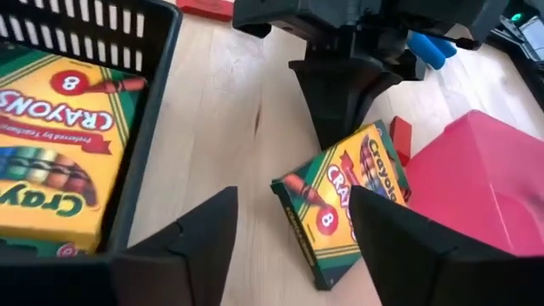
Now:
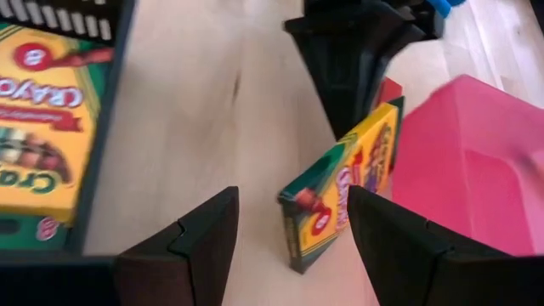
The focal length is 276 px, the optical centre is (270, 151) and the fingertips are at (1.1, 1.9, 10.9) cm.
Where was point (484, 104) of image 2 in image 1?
[496, 140]
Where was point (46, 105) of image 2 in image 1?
[78, 128]
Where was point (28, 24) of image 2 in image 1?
[66, 54]
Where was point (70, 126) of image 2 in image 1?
[99, 148]
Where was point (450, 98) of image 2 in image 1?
[464, 132]
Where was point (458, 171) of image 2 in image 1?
[488, 200]
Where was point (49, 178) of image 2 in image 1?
[74, 200]
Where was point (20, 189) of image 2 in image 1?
[45, 211]
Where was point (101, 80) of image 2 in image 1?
[132, 106]
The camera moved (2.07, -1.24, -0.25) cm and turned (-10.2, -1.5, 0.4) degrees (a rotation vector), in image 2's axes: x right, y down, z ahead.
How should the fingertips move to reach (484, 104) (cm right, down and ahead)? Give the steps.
Match in image 1: (496, 140)
Lens distortion: small
With the camera's turn undone = (496, 140) rotated by (10.2, 1.5, -0.4) degrees = (514, 87)
Shift in x = 514 - 484 = 30 px
Pixels from centre = 514 - 270 = 244 px
Depth = (focal length * move right - pixels from centre * move ahead) / shift = (276 * 2.07 - 244 * (-0.25)) / 30 = (571.32 - (-61)) / 30 = 632.32 / 30 = 21.1 cm
Right of the camera ~ 16.6 cm
Down from the camera ~ -3.6 cm
From the fingertips = (right, down, depth) - fingertips = (16.6, -3.6, 21.1) - (1.1, 1.9, 10.9) = (15.5, -5.5, 10.2) cm
Would closing now pinch that exact spot? no
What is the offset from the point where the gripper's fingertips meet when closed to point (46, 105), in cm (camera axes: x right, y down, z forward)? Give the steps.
Match in image 1: (78, 128)
Lens distortion: small
With the camera's turn undone = (78, 128) rotated by (10.2, 1.5, -0.4) degrees = (83, 79)
Shift in x = 83 - 46 = 37 px
Pixels from centre = 83 - 270 = -187 px
Depth = (focal length * move right - pixels from centre * move ahead) / shift = (276 * 2.07 - (-187) * (-0.25)) / 37 = (571.32 - 46.75) / 37 = 524.57 / 37 = 14.2 cm
Right of the camera ~ -11.7 cm
Down from the camera ~ -2.4 cm
From the fingertips = (right, down, depth) - fingertips = (-11.7, -2.4, 14.2) - (1.1, 1.9, 10.9) = (-12.8, -4.3, 3.3) cm
Would closing now pinch that exact spot? no
